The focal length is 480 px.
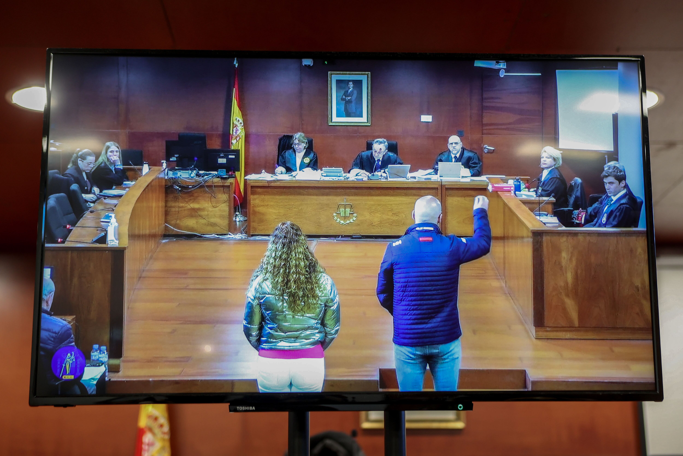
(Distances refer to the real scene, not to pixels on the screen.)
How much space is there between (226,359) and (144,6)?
1.87 metres

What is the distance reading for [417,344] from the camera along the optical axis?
7.25 feet

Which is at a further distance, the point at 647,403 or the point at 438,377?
the point at 647,403

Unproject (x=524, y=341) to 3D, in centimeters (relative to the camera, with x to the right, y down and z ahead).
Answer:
(86, 53, 228)

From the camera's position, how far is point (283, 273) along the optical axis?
218 cm

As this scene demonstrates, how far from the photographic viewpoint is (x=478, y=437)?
2809 mm

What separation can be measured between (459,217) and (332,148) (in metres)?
0.73

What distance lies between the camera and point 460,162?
242 cm

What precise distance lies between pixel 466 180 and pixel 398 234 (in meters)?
0.44

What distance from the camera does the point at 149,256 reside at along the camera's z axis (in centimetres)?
235

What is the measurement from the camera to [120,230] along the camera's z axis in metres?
2.34

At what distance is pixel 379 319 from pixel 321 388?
410mm

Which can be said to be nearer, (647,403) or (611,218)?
(611,218)

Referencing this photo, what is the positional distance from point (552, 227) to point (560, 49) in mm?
1014

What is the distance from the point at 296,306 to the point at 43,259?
1191mm

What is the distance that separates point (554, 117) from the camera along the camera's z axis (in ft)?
7.59

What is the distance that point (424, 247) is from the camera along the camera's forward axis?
2238mm

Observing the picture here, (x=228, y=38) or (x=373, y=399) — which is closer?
(x=373, y=399)

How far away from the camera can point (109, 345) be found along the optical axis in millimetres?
2219

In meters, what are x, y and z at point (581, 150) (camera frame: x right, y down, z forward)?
(1.15, -0.37, 2.32)

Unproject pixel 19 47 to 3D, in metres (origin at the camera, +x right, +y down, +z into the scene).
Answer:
(-1.71, -0.95, 2.57)
